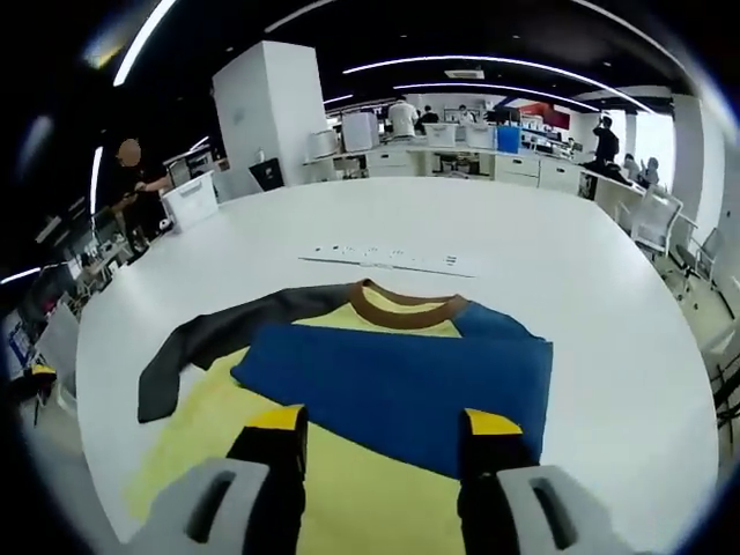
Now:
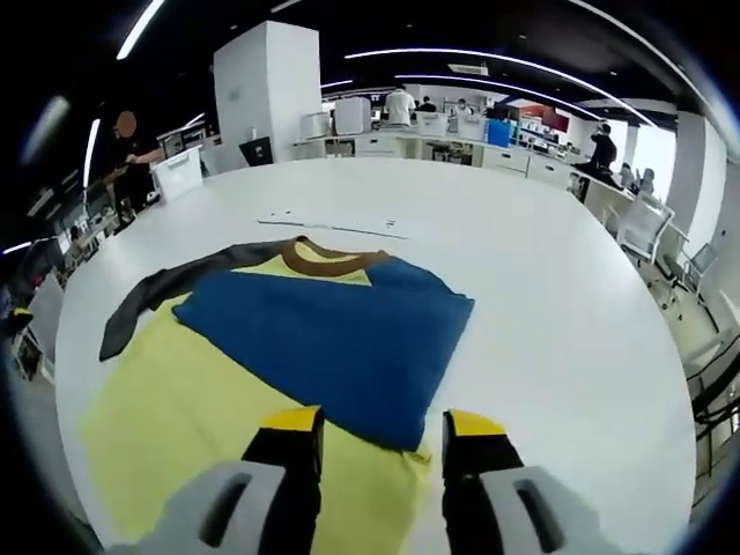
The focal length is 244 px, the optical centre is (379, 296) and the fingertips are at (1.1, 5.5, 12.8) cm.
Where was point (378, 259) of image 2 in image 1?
[461, 306]
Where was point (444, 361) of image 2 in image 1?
[543, 412]
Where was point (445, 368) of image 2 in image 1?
[544, 419]
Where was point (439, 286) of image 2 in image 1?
[522, 331]
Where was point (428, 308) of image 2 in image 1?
[520, 357]
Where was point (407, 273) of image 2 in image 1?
[490, 319]
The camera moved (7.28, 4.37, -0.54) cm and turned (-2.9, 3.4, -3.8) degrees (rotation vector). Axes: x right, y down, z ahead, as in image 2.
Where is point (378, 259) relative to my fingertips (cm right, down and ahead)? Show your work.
Same point in image 1: (461, 306)
Lens distortion: small
With the camera's turn undone = (461, 306) rotated by (2.9, -3.4, 3.8) degrees = (445, 298)
Disparity in x = 445 - 378 = 67 px
Pixels from centre = 445 - 379 = 66 px
Depth = (focal length × move right - pixels from centre × move ahead) / disparity = (244 × 7.28 - 66 × (-0.54)) / 67 = (1776.32 - (-35.64)) / 67 = 1811.96 / 67 = 27.0 cm
Right of the camera = (x - centre x) × depth / focal length = (378 - 379) × 27.0 / 244 = -0.1 cm
Down from the camera = (y - centre y) × depth / focal length = (259 - 296) × 27.0 / 244 = -4.1 cm
Offset = (right, down, depth) - fingertips = (-0.1, -4.1, 27.0) - (1.1, 5.5, 12.8) = (-1.2, -9.6, 14.2) cm
If I closed now, would that point be between the fingertips? no
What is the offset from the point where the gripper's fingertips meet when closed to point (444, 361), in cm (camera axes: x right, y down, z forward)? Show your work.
Same point in image 1: (543, 412)
Lens distortion: too large to triangulate
Estimated depth ≈ 17.0 cm
Right of the camera ≈ 4.8 cm
Down from the camera ≈ 4.7 cm
Offset = (right, down, depth) - fingertips = (4.8, 4.7, 17.0) - (1.1, 5.5, 12.8) = (3.7, -0.8, 4.2) cm
If I closed now, would that point be between the fingertips? no
